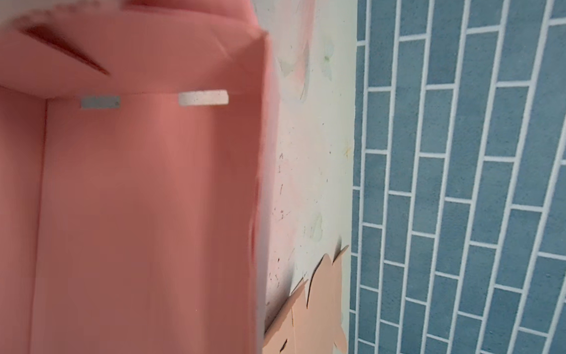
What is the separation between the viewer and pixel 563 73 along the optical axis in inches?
17.82

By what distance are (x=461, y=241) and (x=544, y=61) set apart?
250mm

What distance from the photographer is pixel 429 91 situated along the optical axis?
1.708 ft

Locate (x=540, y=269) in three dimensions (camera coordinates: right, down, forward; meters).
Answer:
(0.372, 0.128, 0.519)

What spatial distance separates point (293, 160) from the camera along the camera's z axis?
359 millimetres

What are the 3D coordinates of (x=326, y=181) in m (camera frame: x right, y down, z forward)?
(0.056, 0.008, 0.458)

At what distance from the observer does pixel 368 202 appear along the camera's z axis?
0.608 metres

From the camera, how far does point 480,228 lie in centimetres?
54.0

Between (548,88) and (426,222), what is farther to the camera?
(426,222)

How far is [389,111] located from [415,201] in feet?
0.469

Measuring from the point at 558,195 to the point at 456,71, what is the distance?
0.675ft

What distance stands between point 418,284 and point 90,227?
1.965 ft

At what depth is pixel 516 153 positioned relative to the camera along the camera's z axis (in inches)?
19.43

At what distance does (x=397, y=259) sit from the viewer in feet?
2.006

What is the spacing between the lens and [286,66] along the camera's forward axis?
1.074ft

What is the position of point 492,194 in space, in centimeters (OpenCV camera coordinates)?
(30.1, 2.7, 51.9)

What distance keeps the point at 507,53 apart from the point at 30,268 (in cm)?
54.6

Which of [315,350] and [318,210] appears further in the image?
[315,350]

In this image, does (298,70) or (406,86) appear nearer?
(298,70)

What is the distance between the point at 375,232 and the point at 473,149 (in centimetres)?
19.7

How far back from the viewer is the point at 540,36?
1.488ft

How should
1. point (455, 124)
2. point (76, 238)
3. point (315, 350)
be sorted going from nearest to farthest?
point (76, 238), point (315, 350), point (455, 124)

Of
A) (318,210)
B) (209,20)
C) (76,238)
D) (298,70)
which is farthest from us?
(318,210)
